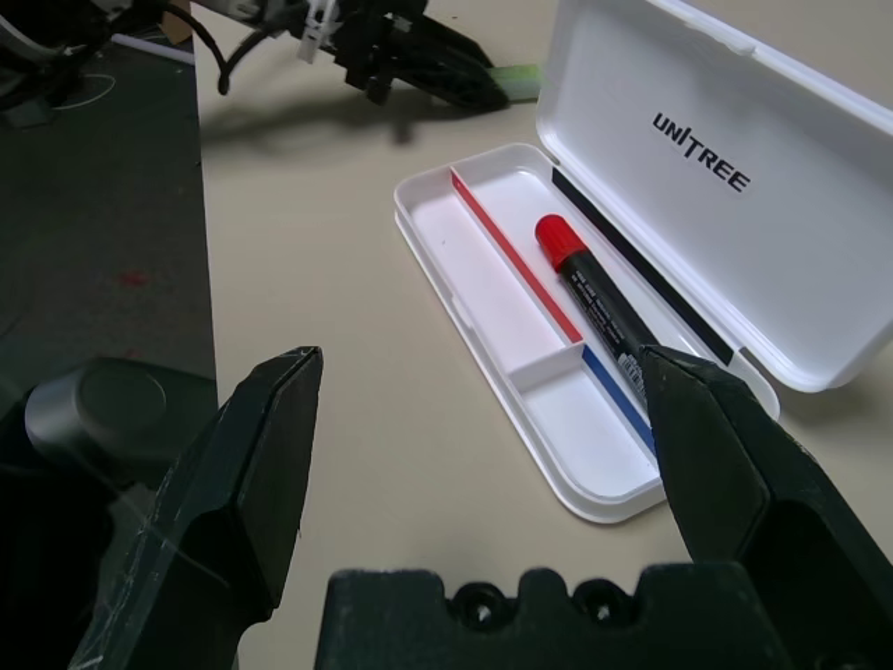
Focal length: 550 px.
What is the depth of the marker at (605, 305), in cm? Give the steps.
True span ~ 1.7 cm
Opposite edges: (587, 317), (622, 294)
Apparent span = sqrt((622 - 587)**2 + (317 - 294)**2) = 42 px
Depth = focal length * true span / apparent span = 550 * 1.7 / 42 = 22.3 cm
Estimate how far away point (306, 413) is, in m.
0.110
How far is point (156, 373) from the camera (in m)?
0.408
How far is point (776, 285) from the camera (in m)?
0.191
